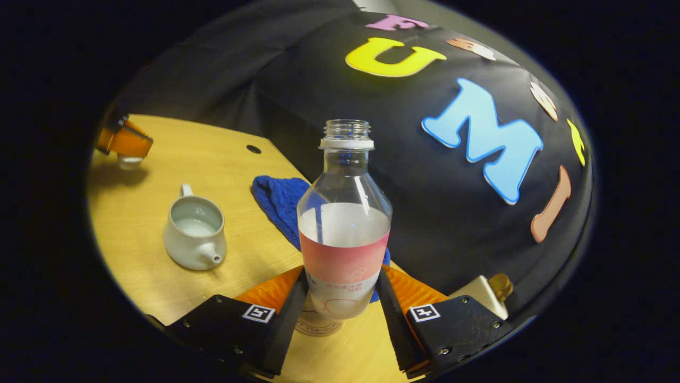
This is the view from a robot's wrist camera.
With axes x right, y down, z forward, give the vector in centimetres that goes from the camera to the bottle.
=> 0.1, 0.5, 8.8
